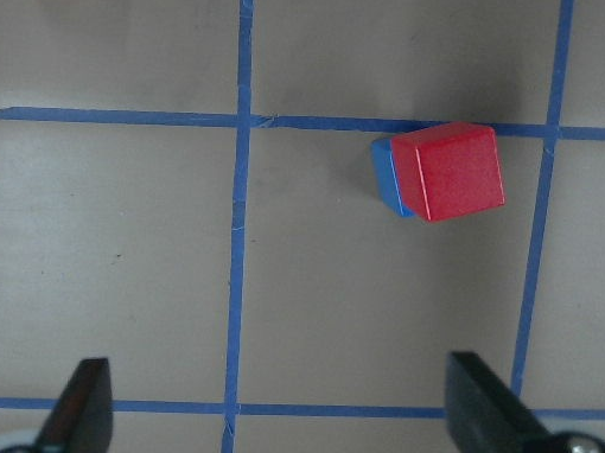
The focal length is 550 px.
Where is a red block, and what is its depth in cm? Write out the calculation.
Location: (446, 163)
Opposite edges: (399, 181), (499, 161)
Size in pixels = sqrt((499 - 399)^2 + (181 - 161)^2) = 102 px
Physical size: about 6.2 cm
Depth = focal length * physical size / size in pixels = 550 * 6.2 / 102 = 33.4 cm
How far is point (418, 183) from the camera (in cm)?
34.6
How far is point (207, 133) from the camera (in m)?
0.42
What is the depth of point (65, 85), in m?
0.41
